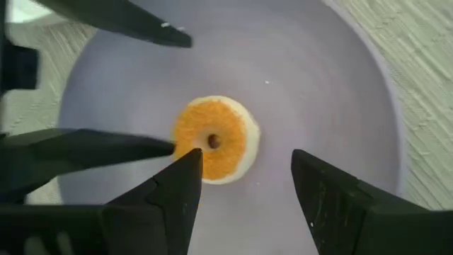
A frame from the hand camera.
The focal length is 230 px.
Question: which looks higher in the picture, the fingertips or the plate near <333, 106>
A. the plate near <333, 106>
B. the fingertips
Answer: A. the plate near <333, 106>

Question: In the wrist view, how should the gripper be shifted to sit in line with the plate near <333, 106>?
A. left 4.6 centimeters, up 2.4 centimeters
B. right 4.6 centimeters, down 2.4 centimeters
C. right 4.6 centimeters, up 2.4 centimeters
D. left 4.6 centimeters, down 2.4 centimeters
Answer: C. right 4.6 centimeters, up 2.4 centimeters

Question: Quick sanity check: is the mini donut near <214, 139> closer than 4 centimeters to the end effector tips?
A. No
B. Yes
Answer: B. Yes

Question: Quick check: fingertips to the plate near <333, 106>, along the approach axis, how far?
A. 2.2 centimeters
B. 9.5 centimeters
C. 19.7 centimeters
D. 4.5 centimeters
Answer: A. 2.2 centimeters

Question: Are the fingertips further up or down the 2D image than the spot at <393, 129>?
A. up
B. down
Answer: B. down

